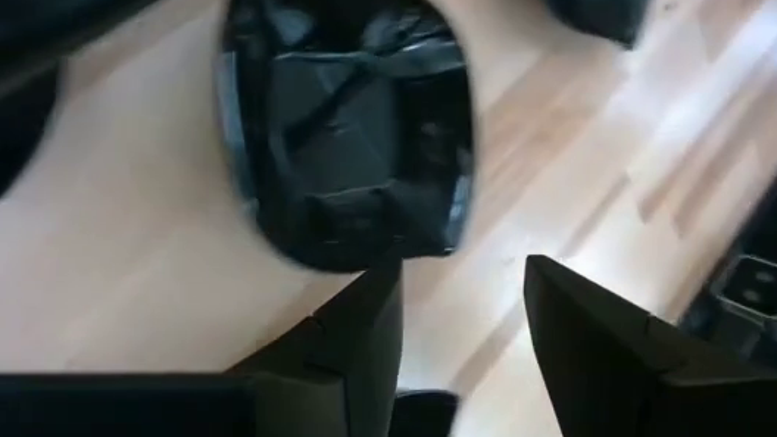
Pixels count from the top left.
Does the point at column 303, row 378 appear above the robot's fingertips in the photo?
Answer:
no
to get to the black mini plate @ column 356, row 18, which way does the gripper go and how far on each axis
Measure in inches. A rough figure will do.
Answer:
left: 1 inch, up: 2 inches, forward: 2 inches
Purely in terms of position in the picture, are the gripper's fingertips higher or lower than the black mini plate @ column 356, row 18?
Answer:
lower
